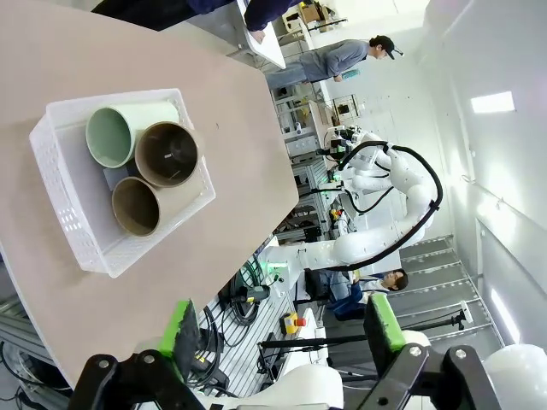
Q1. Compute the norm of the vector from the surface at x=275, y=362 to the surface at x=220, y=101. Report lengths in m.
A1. Roughly 1.000 m in a straight line.

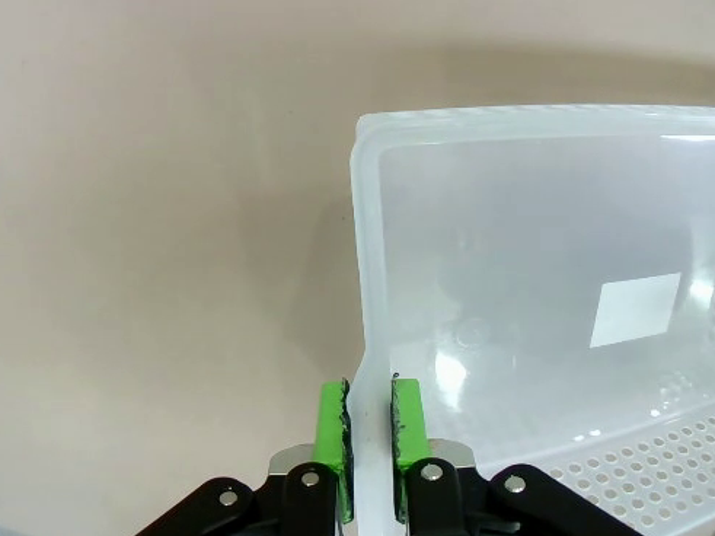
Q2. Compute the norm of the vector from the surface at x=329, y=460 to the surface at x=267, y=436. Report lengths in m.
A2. Roughly 0.193 m in a straight line.

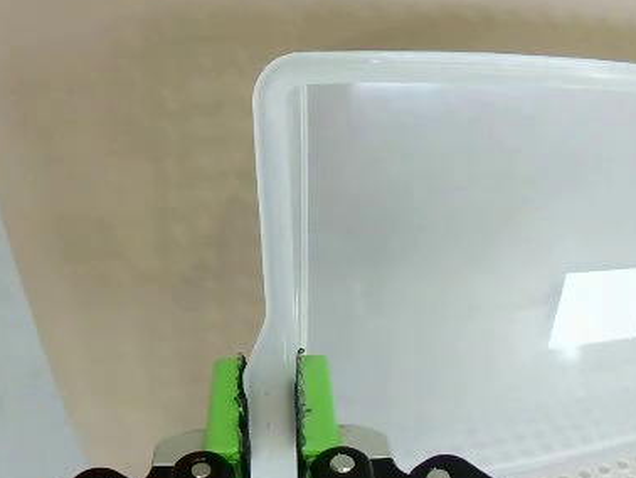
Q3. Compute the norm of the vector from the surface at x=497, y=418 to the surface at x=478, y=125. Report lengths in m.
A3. Roughly 0.130 m in a straight line.

